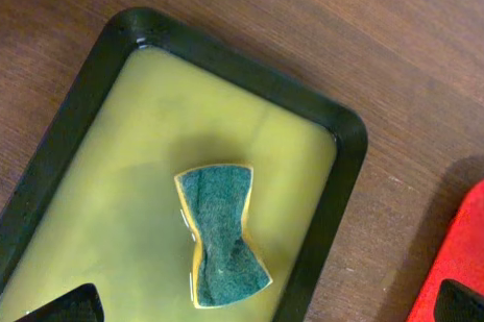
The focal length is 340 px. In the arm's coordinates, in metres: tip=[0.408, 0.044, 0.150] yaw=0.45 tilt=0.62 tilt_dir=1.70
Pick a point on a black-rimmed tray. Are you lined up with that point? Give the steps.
Black-rimmed tray: at (343, 159)
Spot straight below the gripper: (226, 257)
Gap right in the picture: about 0.087 m
Gap up in the picture: about 0.071 m
Picture right, in the arm's axes = (cos(yaw), sin(yaw)) = (cos(0.45), sin(0.45)) = (0.900, 0.435)
Picture up, in the arm's axes = (-sin(yaw), cos(yaw)) = (-0.435, 0.900)
Move = gap right * picture right + gap up * picture up = 0.087 * (0.900, 0.435) + 0.071 * (-0.435, 0.900) = (0.047, 0.102) m
Goal = tip + move = (0.408, 0.044) + (0.047, 0.102) = (0.455, 0.146) m
Distance to move = sqrt(0.047^2 + 0.102^2) = 0.112 m
Lined up (within 0.02 m)? 0.112 >= 0.02, so no
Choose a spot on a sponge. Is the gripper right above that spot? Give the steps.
Sponge: at (220, 234)
Spot straight below the gripper: (226, 257)
Gap right in the picture: about -0.005 m
Gap up in the picture: about 0.015 m
Picture right, in the arm's axes = (cos(yaw), sin(yaw)) = (cos(0.45), sin(0.45)) = (0.900, 0.435)
Picture up, in the arm's axes = (-sin(yaw), cos(yaw)) = (-0.435, 0.900)
Move = gap right * picture right + gap up * picture up = -0.005 * (0.900, 0.435) + 0.015 * (-0.435, 0.900) = (-0.011, 0.011) m
Goal = tip + move = (0.408, 0.044) + (-0.011, 0.011) = (0.397, 0.055) m
Distance to move = sqrt((-0.011)^2 + 0.011^2) = 0.016 m
Lined up (within 0.02 m)? 0.016 < 0.02, so yes
